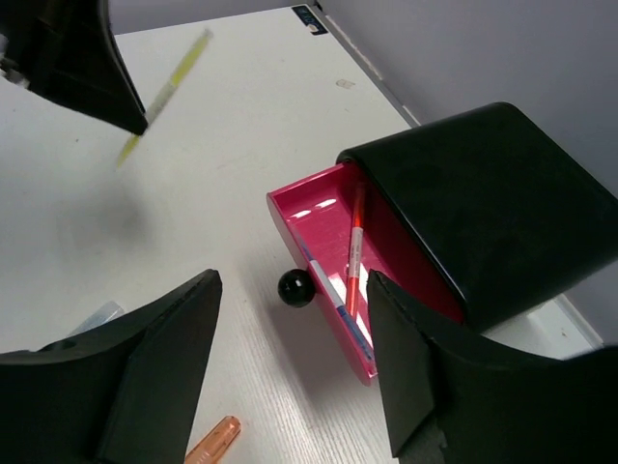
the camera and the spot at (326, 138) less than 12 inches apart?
No.
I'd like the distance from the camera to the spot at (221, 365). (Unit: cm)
39.8 centimetres.
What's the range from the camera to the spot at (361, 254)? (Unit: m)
0.334 metres.
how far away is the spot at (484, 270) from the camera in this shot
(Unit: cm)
27.6 centimetres.
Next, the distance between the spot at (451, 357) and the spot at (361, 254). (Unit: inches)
10.5 inches.
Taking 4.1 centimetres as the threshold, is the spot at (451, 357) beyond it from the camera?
Yes.
